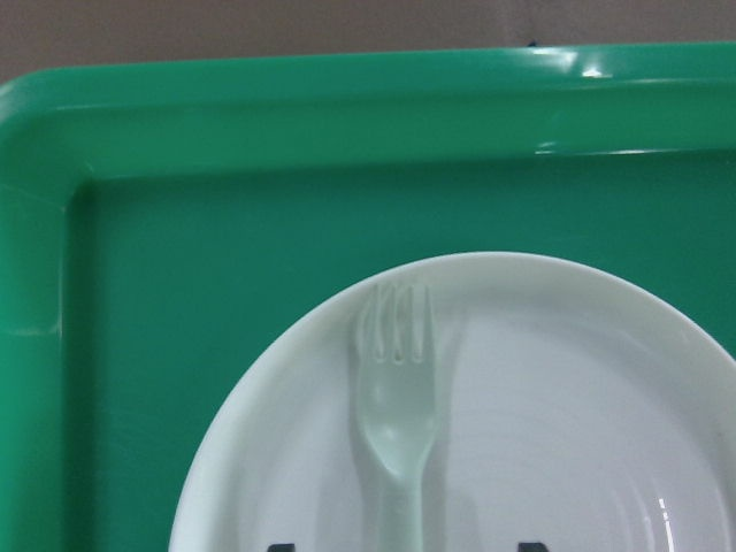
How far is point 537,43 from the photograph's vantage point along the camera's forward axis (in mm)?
195

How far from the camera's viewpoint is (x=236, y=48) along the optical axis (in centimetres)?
19.0

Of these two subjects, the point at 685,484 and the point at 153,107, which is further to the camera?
the point at 685,484

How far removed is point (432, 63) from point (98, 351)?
13.4 centimetres

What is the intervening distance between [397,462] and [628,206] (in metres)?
0.115

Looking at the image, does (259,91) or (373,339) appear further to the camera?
(373,339)

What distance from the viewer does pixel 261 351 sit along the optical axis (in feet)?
0.561

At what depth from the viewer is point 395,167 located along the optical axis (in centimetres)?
18.1

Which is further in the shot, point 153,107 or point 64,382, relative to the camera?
point 64,382

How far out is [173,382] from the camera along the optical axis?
6.64 inches

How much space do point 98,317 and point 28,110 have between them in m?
0.064

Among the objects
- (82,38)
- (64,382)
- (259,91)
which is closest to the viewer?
(259,91)

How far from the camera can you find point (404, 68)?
0.148 meters

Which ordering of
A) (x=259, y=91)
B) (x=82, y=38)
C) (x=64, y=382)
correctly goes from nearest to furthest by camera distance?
1. (x=259, y=91)
2. (x=64, y=382)
3. (x=82, y=38)

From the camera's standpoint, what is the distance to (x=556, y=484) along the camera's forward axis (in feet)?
0.544

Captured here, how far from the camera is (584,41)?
0.642ft

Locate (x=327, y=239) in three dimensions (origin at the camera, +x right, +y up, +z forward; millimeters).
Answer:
(-14, 13, 177)

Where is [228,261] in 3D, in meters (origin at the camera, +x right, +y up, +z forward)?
(-0.046, 0.006, 0.174)

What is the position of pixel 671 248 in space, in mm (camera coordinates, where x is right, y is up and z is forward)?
(103, 10, 181)

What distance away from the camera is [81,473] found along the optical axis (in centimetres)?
16.3

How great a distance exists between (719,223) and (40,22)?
9.77 inches

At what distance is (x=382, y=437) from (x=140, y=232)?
0.102m

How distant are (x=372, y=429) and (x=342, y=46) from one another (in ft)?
0.436
